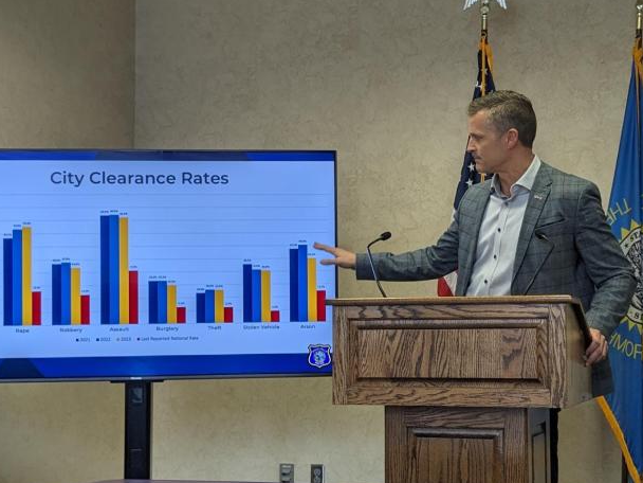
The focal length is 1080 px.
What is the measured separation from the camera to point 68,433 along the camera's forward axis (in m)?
4.39

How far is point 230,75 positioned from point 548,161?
1457 millimetres

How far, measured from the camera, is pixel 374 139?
14.9ft

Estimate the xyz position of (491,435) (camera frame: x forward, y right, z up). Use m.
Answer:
(2.36, 0.37, -0.43)

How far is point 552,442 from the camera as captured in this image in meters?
2.84

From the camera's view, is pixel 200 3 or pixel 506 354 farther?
pixel 200 3

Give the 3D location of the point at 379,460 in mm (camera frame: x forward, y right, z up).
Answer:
(4481, 241, -913)

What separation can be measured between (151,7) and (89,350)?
75.5 inches

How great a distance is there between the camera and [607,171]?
4.20 meters

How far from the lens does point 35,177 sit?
364 centimetres

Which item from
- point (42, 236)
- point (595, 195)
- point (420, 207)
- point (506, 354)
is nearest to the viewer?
point (506, 354)

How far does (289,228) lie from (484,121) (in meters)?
0.89

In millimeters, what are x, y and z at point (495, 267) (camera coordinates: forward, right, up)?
(3019, 491, -73)

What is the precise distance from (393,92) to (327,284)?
1.14 m

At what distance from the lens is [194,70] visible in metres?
4.83

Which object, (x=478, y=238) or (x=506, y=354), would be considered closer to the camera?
(x=506, y=354)

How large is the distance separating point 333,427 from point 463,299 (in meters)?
2.31

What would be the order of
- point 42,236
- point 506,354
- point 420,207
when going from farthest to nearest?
point 420,207 → point 42,236 → point 506,354

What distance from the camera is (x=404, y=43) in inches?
178

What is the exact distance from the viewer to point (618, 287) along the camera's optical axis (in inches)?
114

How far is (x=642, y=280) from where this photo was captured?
3.99 m

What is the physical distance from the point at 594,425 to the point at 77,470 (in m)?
2.09

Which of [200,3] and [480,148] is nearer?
[480,148]
